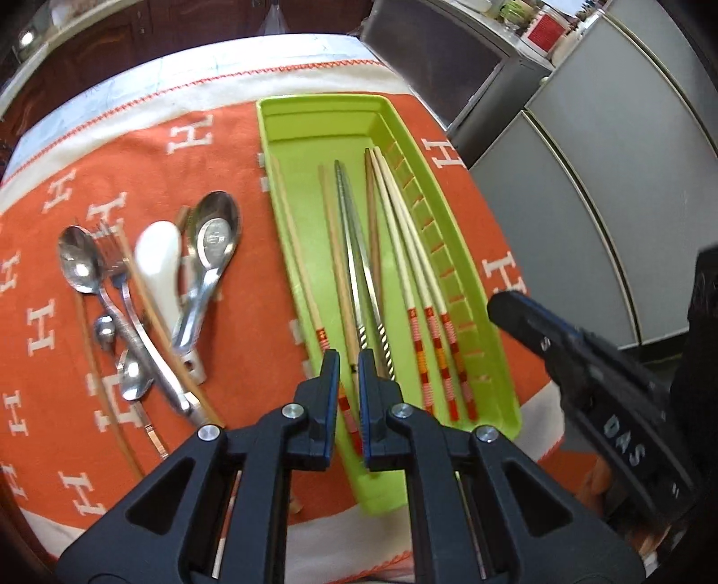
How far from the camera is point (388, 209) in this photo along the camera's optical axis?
0.219 metres

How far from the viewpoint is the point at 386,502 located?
0.118 meters

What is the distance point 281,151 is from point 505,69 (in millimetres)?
548

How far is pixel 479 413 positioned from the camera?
18.0cm

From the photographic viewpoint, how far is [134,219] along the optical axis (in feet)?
0.565

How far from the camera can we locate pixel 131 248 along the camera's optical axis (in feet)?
0.542

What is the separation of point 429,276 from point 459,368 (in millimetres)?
75

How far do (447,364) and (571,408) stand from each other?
12.6 centimetres

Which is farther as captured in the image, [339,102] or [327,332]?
[339,102]

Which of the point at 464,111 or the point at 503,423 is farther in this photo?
the point at 464,111

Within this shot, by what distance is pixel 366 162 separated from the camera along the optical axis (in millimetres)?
234

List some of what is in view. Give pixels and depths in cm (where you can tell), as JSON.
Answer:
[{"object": "fork", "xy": [110, 261]}, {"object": "white ceramic spoon", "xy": [157, 261], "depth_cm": 15.0}, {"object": "green tray", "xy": [503, 387], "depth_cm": 15.8}, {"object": "red-banded handle", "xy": [322, 339]}, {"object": "plain wooden chopstick", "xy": [334, 252], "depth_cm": 20.2}]

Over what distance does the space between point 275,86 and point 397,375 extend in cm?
32.1

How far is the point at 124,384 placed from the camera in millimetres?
131

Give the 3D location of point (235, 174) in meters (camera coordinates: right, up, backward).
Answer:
(-0.098, 0.090, -0.205)

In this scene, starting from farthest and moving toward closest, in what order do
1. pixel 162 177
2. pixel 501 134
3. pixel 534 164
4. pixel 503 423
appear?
pixel 501 134, pixel 534 164, pixel 162 177, pixel 503 423

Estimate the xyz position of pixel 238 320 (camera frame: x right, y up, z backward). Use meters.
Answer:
(-0.076, -0.025, -0.173)

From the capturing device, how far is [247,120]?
0.225 meters
